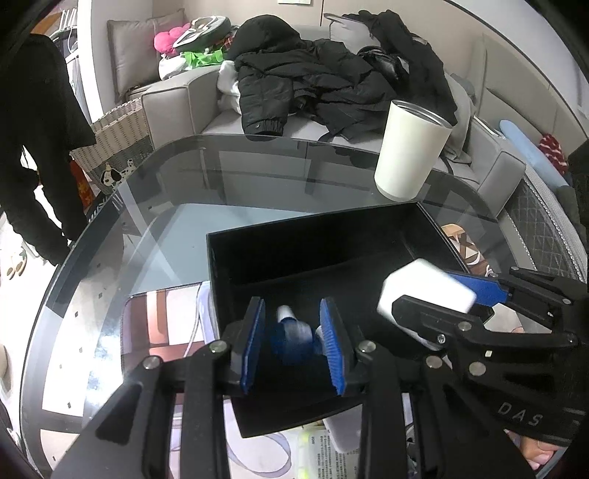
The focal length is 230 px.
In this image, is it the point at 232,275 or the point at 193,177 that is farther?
the point at 193,177

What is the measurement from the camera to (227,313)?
0.123 metres

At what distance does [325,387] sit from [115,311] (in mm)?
205

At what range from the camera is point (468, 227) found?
0.279 meters

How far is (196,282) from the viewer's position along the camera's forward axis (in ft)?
0.641

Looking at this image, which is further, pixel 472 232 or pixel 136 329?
pixel 472 232

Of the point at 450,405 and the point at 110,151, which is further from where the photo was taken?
the point at 110,151

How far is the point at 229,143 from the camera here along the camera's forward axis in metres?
0.382

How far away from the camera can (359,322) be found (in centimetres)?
17.5

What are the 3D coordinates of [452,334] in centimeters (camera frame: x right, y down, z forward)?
(7.1, 4.0, 7.7)

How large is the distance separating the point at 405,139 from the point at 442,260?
15.2 cm

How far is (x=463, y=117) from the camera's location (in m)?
0.556

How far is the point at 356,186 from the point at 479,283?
0.756 ft

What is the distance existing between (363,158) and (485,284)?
317 millimetres

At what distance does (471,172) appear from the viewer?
2.044ft

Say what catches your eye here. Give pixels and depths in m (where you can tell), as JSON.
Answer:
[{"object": "blue bottle", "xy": [295, 337]}, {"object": "white tumbler", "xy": [411, 151], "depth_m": 0.227}, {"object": "black open box", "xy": [313, 254], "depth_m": 0.185}]

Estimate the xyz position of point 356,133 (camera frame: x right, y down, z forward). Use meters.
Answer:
(0.187, -0.326, 0.588)

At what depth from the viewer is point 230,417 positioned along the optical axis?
12.5 centimetres
